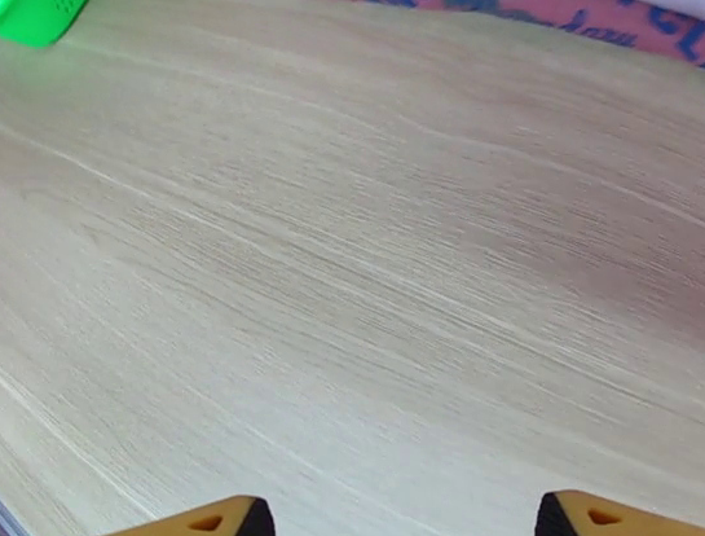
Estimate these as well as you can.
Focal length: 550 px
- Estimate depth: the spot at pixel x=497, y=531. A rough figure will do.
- approx. 0.23 m
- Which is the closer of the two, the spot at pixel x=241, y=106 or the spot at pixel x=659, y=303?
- the spot at pixel x=659, y=303
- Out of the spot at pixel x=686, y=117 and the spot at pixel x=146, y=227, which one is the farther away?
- the spot at pixel x=146, y=227
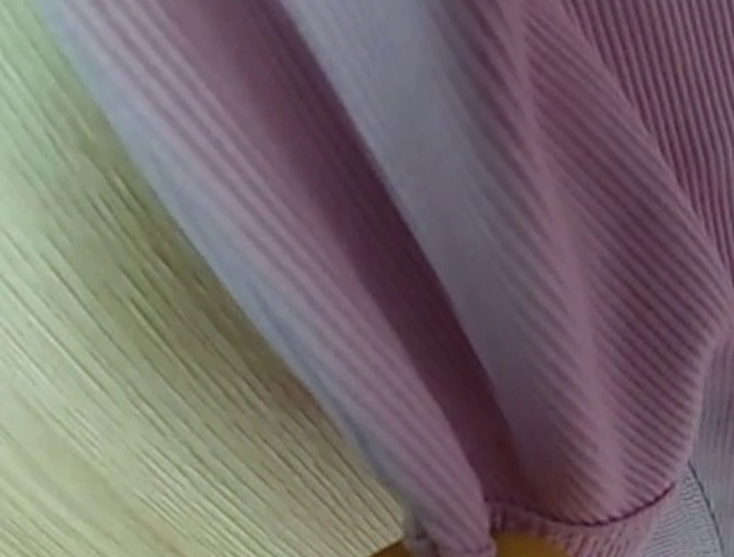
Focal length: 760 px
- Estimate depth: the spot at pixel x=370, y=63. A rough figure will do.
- approx. 0.08 m
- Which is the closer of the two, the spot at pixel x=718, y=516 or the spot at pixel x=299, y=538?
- the spot at pixel x=299, y=538
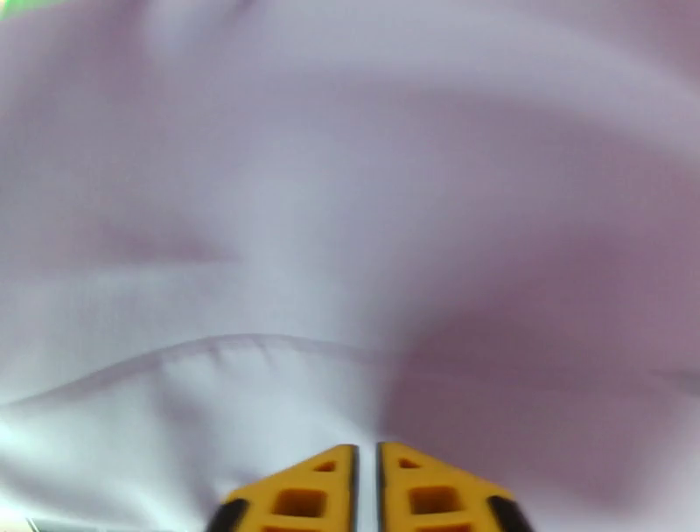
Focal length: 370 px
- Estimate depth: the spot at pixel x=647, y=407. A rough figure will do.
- approx. 0.07 m
